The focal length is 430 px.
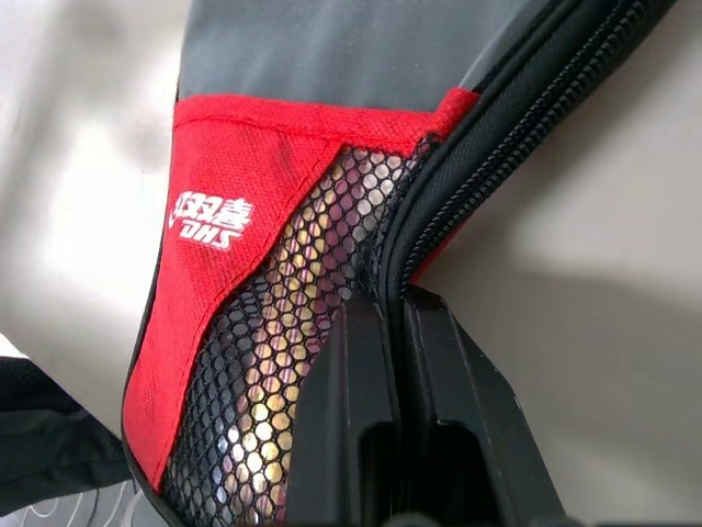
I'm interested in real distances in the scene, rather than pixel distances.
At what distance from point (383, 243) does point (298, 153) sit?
37 millimetres

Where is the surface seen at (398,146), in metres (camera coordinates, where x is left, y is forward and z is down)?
(-0.012, 0.094, -0.025)

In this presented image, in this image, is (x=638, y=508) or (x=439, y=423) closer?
(x=439, y=423)

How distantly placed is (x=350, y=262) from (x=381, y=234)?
0.41 inches

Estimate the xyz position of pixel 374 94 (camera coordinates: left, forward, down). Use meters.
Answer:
(-0.007, 0.108, -0.042)

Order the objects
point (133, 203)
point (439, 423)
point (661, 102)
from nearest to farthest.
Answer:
point (439, 423) → point (661, 102) → point (133, 203)

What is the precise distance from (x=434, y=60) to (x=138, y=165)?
0.14m

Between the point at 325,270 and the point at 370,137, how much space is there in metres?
0.03

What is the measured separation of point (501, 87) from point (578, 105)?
16 millimetres

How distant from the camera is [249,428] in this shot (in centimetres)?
9.4

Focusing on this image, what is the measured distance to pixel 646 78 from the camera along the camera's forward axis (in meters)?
0.09

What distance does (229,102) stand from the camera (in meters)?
0.13

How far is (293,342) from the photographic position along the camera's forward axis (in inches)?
3.83

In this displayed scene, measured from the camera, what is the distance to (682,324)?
0.08 m

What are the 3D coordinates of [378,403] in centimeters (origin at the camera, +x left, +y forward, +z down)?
(-0.5, 6.2, 2.0)

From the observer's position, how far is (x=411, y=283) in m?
0.09

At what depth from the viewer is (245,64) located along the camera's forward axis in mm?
135

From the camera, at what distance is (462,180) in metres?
0.08

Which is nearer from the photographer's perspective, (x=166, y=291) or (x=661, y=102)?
(x=661, y=102)

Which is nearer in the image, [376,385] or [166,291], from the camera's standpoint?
[376,385]

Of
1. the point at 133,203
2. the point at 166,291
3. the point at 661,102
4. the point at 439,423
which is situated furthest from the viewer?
the point at 133,203

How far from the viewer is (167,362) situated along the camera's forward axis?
0.12 meters
